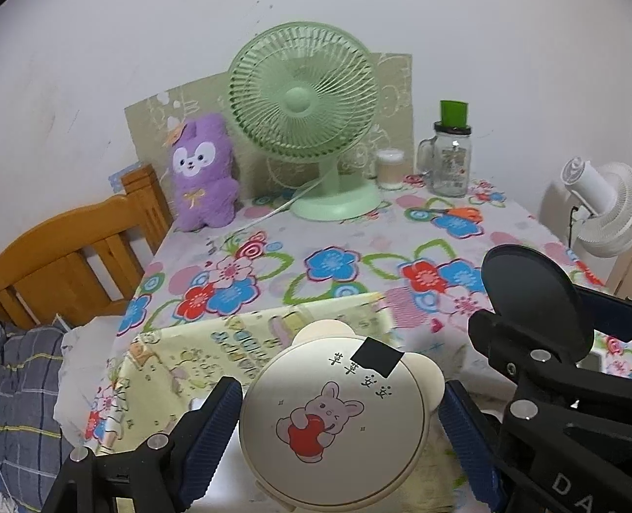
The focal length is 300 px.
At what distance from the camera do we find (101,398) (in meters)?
0.263

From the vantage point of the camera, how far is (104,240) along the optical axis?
606mm

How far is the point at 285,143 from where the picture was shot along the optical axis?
1.331 feet

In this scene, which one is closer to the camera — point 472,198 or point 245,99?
point 245,99

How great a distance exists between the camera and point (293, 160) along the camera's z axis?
442 mm

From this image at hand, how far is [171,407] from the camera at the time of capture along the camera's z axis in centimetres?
20.9

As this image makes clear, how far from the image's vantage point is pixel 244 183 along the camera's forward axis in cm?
62.9

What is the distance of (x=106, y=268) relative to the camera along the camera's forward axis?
0.648 m

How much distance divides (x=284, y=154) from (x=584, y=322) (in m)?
0.415

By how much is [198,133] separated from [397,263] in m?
0.437

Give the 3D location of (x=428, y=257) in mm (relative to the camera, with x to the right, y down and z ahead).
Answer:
(151, -2, 387)

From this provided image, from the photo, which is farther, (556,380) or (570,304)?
(570,304)

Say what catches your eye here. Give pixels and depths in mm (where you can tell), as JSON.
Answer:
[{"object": "open yellow fabric box", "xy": [237, 346], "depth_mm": 213}, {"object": "cream round case", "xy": [335, 429], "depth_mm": 94}, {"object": "wooden chair", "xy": [66, 263]}, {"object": "dark disc", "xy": [536, 297], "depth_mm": 113}]

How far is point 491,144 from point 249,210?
1.927ft

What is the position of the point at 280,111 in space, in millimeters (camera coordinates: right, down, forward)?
(-49, -195, 367)

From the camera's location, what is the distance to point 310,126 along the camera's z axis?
1.248 ft

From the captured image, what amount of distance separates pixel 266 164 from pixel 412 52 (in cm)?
39.1

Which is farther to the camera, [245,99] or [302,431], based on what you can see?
[245,99]
